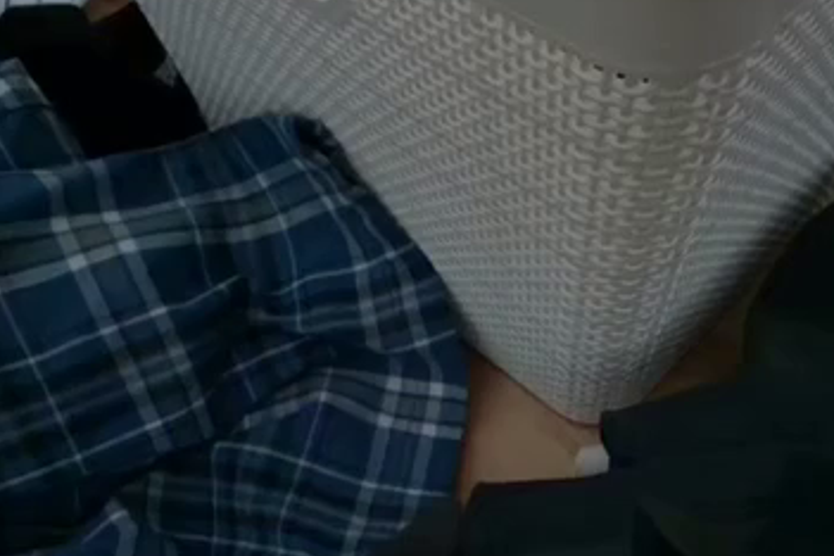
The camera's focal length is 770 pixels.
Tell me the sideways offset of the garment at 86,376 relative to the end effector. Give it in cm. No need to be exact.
Roughly 15 centimetres left.
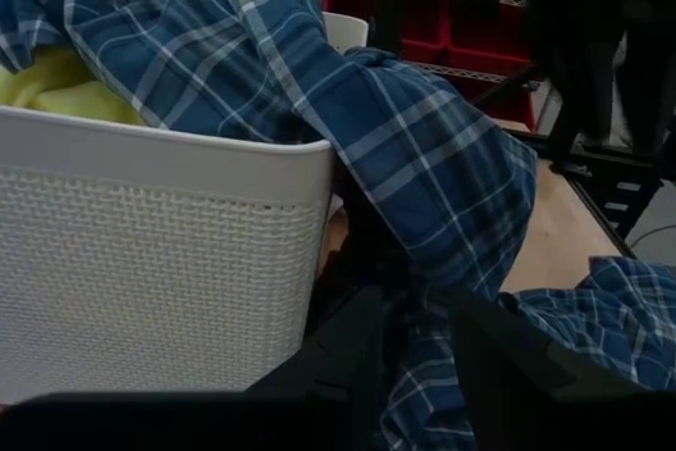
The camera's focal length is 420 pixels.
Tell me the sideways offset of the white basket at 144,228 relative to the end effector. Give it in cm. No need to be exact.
Roughly 9 centimetres left.
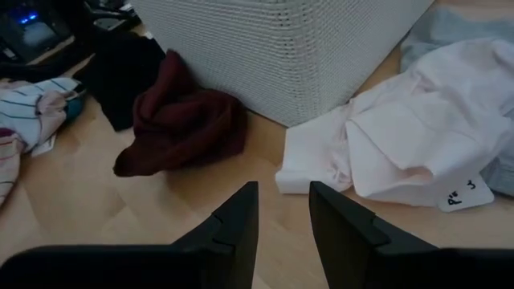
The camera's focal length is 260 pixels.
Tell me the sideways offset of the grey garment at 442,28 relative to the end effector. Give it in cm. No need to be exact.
Roughly 21 centimetres right.
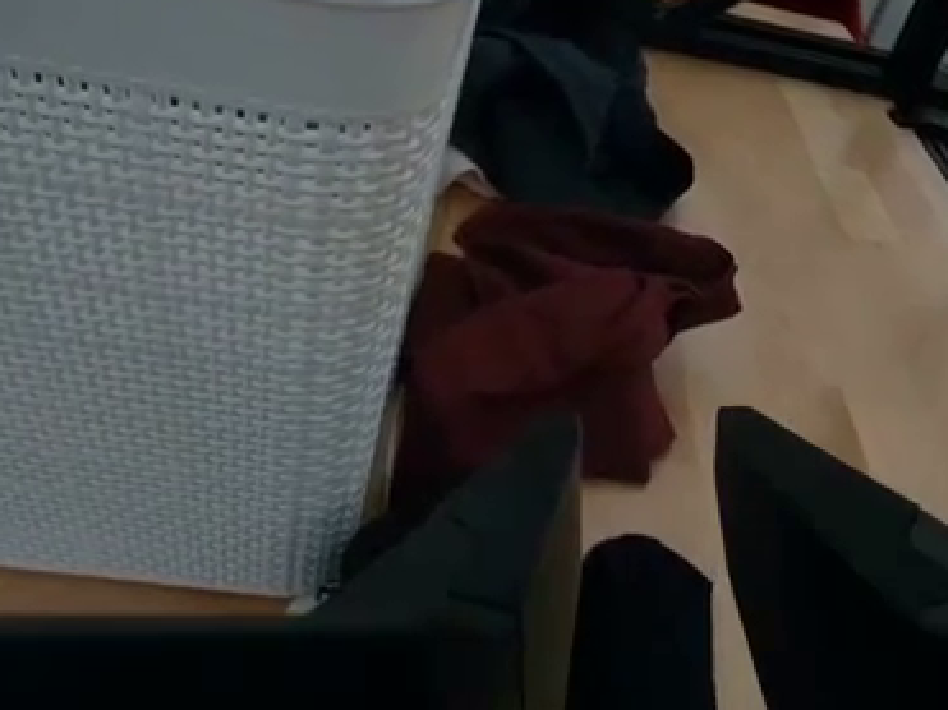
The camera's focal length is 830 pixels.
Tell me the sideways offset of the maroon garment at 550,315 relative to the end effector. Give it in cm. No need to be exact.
Roughly 2 centimetres left.
